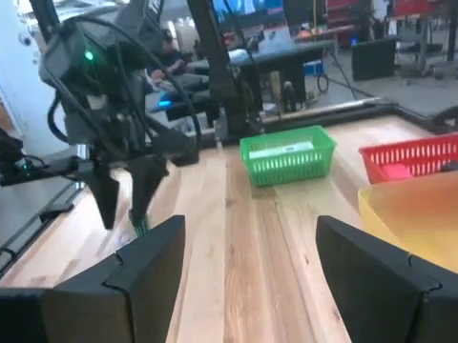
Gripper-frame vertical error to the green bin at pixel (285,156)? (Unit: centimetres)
The TCP, moving up or down in the tool frame to center on the green bin at pixel (285,156), needs to go 9.2 centimetres down.
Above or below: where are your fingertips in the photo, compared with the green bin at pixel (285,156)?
The fingertips appear below the green bin at pixel (285,156) in the photo.
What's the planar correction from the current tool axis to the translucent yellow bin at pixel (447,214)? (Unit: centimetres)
It's 23.8 centimetres to the right and 10.7 centimetres down.
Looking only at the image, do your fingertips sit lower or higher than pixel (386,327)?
In the image, the fingertips appear higher than pixel (386,327).
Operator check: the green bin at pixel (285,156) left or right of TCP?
Right, no doubt.
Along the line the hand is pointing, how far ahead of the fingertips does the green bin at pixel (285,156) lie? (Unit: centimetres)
37.6 centimetres forward.
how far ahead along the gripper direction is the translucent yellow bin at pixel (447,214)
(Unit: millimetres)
208 millimetres along the approach axis.
